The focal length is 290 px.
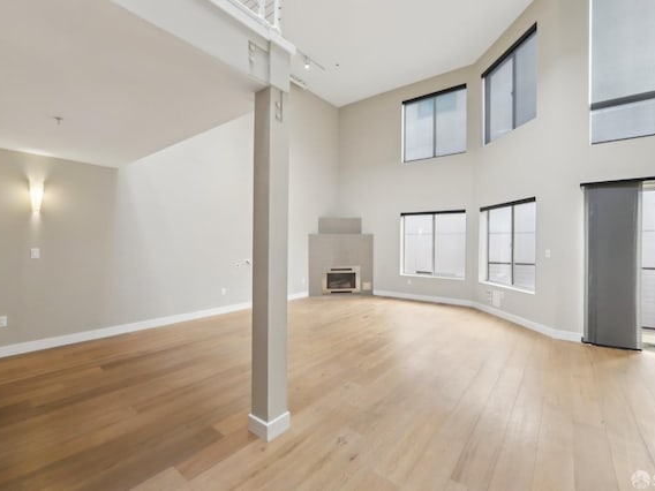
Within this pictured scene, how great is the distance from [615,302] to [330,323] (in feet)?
13.4

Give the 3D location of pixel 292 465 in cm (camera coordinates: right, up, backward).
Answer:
(-21, -136, -180)

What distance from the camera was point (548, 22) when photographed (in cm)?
424

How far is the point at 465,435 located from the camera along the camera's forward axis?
204cm

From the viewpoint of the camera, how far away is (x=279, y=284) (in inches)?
83.5

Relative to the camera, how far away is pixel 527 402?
246cm

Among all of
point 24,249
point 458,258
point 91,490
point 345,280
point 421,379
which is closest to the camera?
point 91,490

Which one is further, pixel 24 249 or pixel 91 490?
pixel 24 249

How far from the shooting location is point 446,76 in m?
6.58

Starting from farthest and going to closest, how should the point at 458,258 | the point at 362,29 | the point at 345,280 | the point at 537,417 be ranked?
the point at 345,280 > the point at 458,258 > the point at 362,29 > the point at 537,417

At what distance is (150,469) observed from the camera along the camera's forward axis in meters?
1.81

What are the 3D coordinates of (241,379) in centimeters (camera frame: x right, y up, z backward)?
(-87, -137, -299)

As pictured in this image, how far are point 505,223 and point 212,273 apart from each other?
5.77 metres

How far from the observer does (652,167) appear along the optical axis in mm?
3447

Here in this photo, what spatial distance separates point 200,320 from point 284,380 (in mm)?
3704

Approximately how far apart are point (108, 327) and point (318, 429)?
4.00 meters

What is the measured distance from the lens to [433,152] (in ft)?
23.0

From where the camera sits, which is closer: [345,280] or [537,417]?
[537,417]

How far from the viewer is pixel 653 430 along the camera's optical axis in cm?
203

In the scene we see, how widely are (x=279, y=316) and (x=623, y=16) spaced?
5917 mm

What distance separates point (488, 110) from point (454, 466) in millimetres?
6462

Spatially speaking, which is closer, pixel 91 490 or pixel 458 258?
pixel 91 490

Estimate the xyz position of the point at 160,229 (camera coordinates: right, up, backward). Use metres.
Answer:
(-2.83, 0.27, -5.05)
